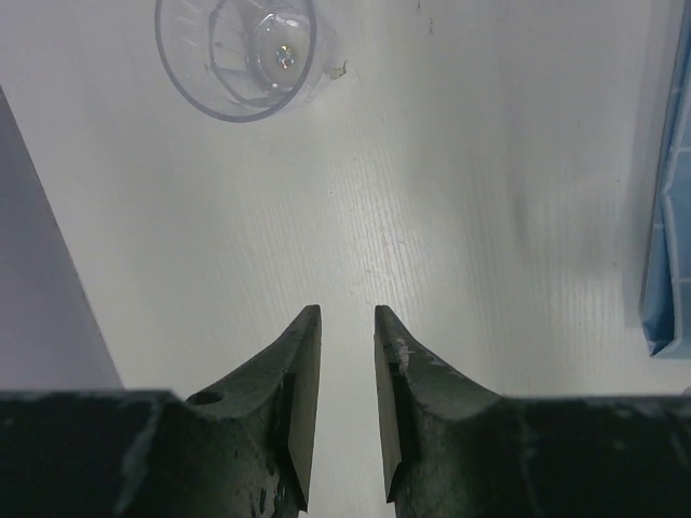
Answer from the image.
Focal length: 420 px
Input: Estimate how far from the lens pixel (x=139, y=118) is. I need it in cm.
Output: ~31.8 centimetres
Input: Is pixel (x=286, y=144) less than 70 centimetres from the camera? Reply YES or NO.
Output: YES
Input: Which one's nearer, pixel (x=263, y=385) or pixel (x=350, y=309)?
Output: pixel (x=263, y=385)
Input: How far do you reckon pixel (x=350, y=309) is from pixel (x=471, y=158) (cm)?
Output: ~14.6 centimetres
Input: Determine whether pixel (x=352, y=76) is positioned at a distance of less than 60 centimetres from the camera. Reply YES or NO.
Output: YES
